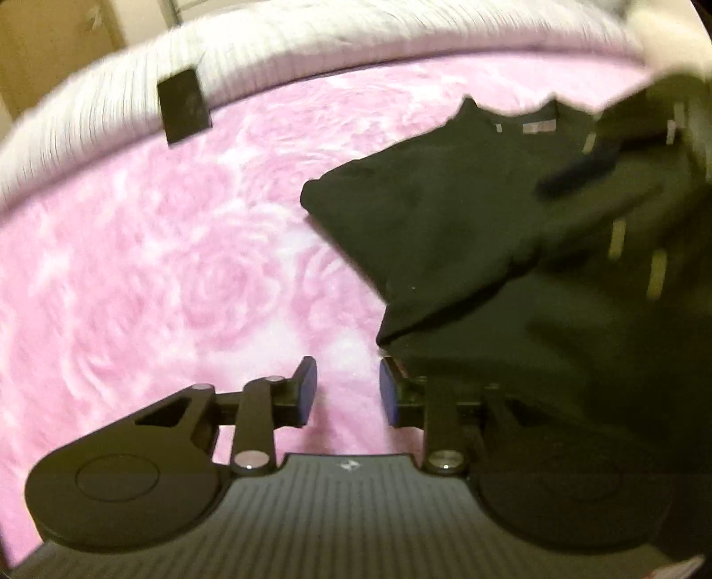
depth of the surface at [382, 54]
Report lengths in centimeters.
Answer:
50.0 cm
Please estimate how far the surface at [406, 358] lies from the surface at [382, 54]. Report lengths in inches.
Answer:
22.2 in
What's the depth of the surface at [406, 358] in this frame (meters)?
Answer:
0.171 m
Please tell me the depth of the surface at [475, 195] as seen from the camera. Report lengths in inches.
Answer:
9.4 in
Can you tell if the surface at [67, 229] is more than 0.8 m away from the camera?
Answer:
no
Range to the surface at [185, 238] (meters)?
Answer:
0.284 m
